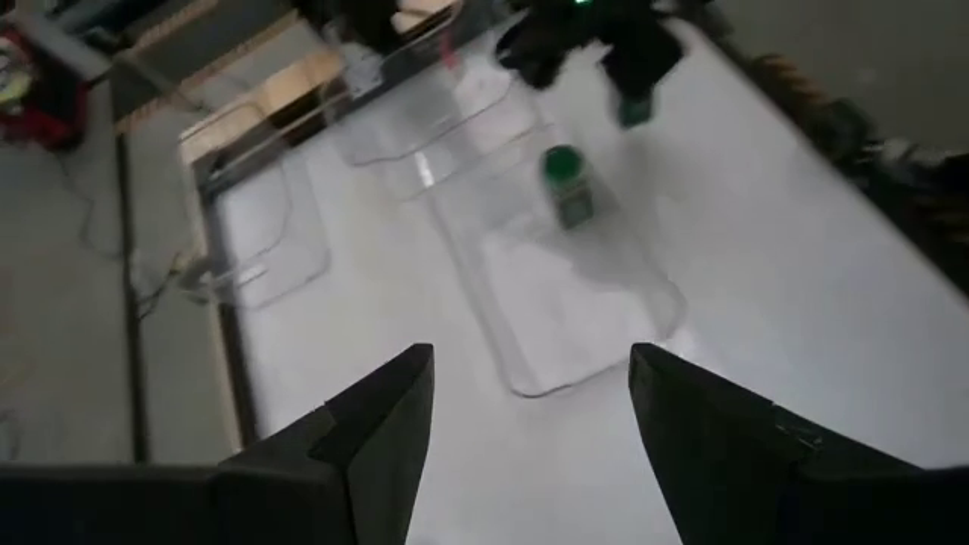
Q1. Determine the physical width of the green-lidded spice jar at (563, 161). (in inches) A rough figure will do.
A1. 2 inches

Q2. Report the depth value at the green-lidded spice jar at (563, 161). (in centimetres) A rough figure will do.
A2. 49 centimetres

